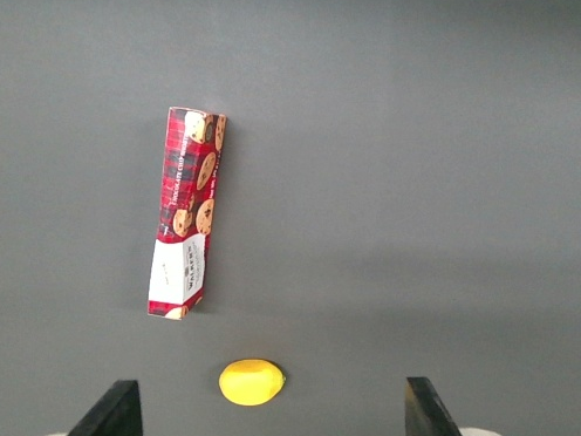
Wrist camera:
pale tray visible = No
distance from camera to point (347,134) (centimetres) = 55
point (546,385) distance to camera (centimetres) = 60
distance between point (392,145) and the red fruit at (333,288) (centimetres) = Red fruit not found
fruit visible = Yes
